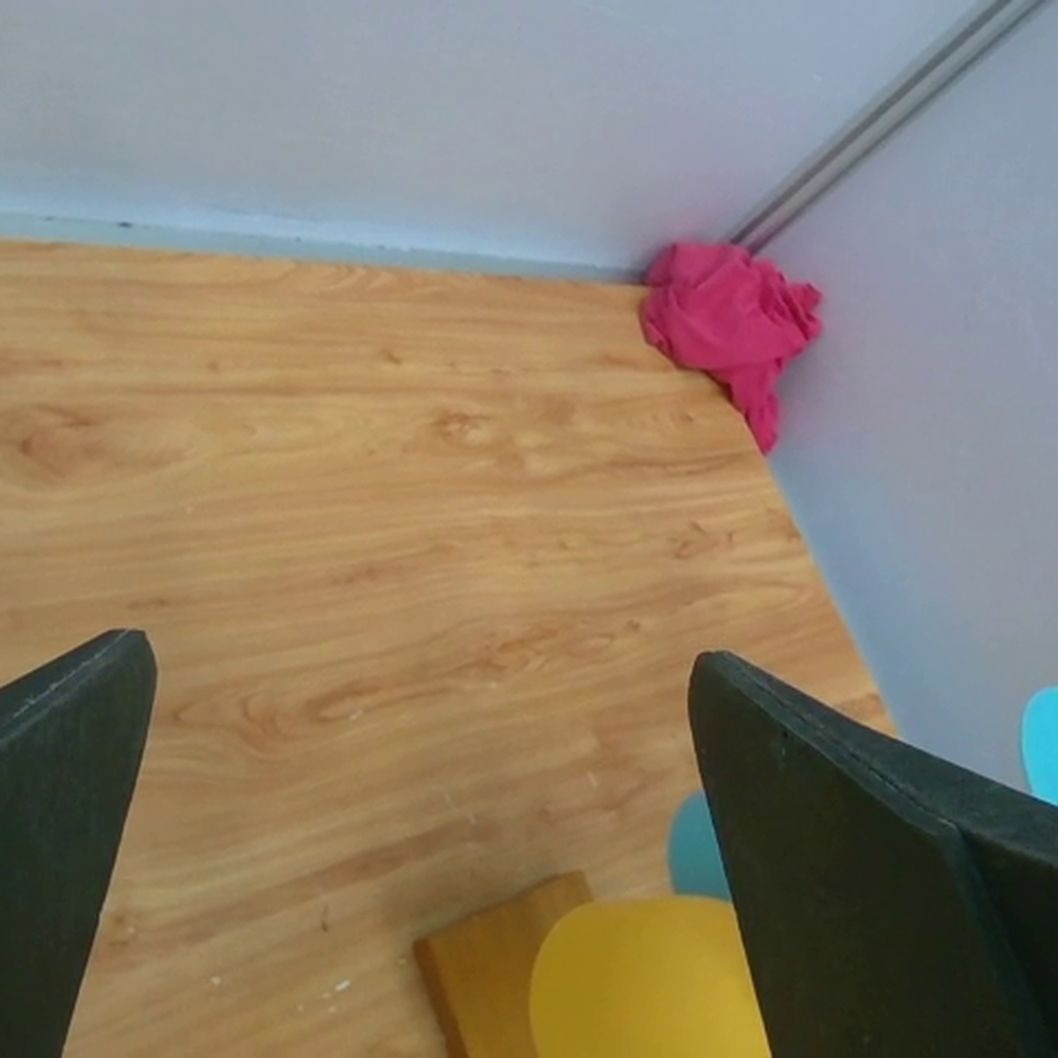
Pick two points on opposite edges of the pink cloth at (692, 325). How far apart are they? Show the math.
Real size ≈ 15.1 cm
Edge pixels: (642, 305), (785, 363)
Size in the image = √((785 − 642)² + (363 − 305)²) = 154 px
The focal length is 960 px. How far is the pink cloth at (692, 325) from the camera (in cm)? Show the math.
Distance from the camera = focal length × real size ÷ size in the image = 960 × 15.1 ÷ 154 = 94.1 cm
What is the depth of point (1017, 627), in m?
0.818
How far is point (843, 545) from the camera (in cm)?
94.3
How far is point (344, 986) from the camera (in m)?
0.506
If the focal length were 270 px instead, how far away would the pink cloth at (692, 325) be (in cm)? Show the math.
Distance from the camera = focal length × real size ÷ size in the image = 270 × 15.1 ÷ 154 = 26.5 cm
